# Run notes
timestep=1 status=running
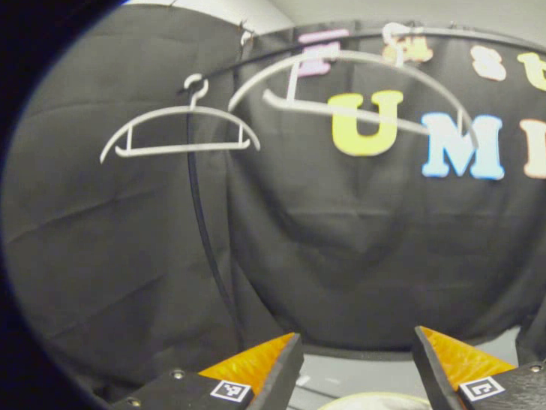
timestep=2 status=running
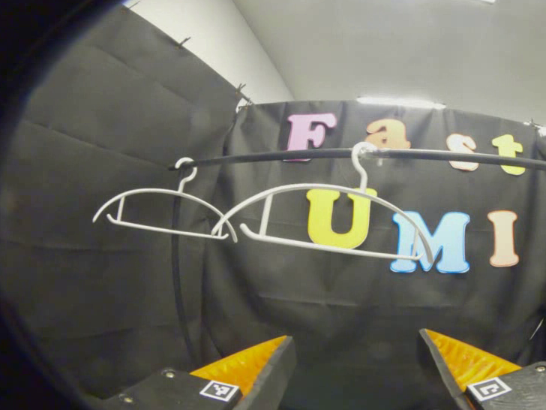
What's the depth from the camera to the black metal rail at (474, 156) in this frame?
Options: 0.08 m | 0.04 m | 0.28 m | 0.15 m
0.28 m
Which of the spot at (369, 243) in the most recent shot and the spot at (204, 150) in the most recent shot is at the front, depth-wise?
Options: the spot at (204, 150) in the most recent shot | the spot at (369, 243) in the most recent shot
the spot at (369, 243) in the most recent shot
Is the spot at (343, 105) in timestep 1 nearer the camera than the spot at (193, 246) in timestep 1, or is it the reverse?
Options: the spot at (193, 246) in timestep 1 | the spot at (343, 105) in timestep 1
the spot at (343, 105) in timestep 1
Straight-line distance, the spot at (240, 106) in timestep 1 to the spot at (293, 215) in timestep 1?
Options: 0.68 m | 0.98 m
0.68 m
